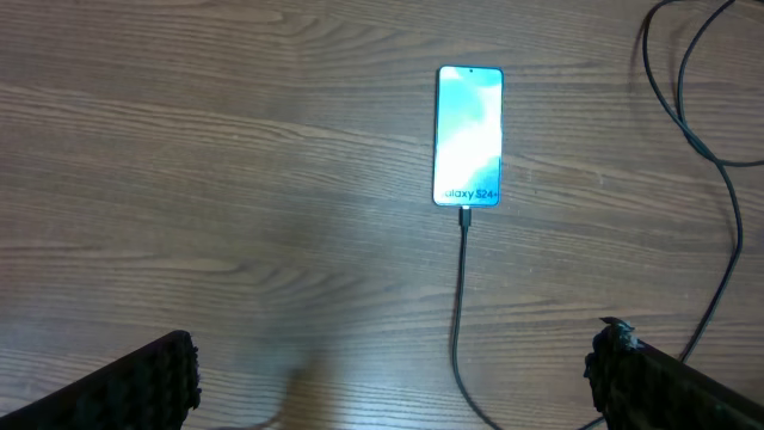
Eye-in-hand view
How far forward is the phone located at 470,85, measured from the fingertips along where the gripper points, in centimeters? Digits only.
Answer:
38.7
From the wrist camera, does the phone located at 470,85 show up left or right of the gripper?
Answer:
right
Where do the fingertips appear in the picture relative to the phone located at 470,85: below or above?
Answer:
below
